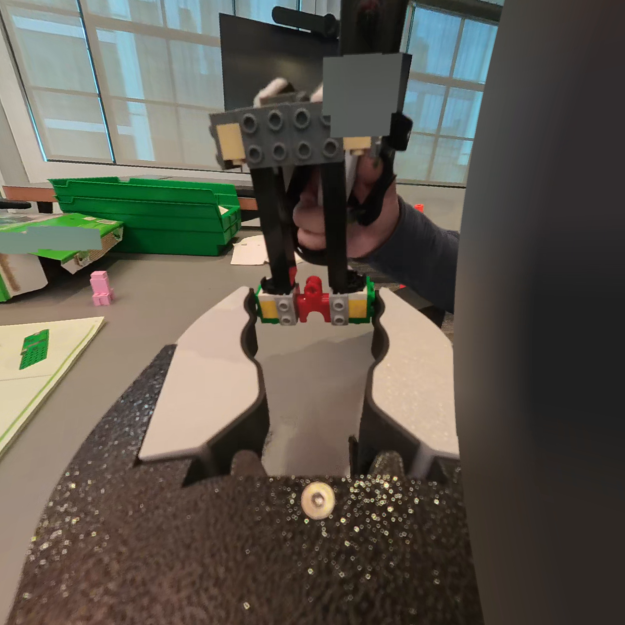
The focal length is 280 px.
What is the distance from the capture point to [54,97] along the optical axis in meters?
2.986

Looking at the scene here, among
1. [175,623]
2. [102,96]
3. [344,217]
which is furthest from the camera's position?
[102,96]

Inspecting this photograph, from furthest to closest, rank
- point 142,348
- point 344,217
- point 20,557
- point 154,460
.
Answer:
point 142,348, point 20,557, point 344,217, point 154,460

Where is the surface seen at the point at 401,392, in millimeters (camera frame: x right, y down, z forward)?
(24, 22, 75)

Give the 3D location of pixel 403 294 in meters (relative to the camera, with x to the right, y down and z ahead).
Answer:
(0.153, -0.029, 0.460)

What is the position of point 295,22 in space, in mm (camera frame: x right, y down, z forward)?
(-127, -2248, 2115)

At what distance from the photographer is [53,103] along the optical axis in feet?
9.856

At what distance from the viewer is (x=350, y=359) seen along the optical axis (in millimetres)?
284

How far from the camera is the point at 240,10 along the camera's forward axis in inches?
117.78

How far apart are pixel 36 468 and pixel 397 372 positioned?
8.70 inches

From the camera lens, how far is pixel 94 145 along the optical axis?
10.606ft

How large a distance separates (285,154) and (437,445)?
0.090 metres

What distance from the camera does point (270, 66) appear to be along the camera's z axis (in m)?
2.240

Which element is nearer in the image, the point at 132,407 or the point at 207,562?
the point at 207,562

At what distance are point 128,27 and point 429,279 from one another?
14.468 feet

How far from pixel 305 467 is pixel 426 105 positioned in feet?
16.305

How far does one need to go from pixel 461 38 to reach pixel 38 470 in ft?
17.812

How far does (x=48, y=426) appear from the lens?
0.193 meters

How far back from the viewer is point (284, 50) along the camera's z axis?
2220mm

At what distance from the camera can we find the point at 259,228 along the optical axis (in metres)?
0.803

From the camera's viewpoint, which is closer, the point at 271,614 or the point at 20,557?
the point at 271,614
